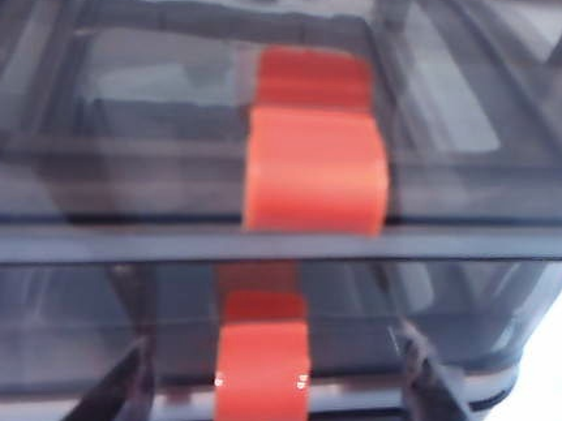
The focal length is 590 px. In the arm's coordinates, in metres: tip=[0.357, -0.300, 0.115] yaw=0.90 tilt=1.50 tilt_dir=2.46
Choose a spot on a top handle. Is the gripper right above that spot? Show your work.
Top handle: pixel (314, 167)
Where the gripper would land: (265, 418)
Error right in the image ≈ 0.002 m
Error up in the image ≈ 0.017 m
Image right, in the arm's axes = (cos(yaw), sin(yaw)) = (cos(0.90), sin(0.90)) = (0.622, 0.783)
Image up, in the arm's axes = (-sin(yaw), cos(yaw)) = (-0.783, 0.622)
Move = error right × image right + error up × image up = 0.002 × (0.622, 0.783) + 0.017 × (-0.783, 0.622) = (-0.012, 0.012) m
Target = tip + move = (0.357, -0.300) + (-0.012, 0.012) = (0.345, -0.288) m
Distance to move = √((-0.012)² + 0.012²) = 0.017 m
Lined up (within 0.02 m)? 0.017 < 0.02, so yes
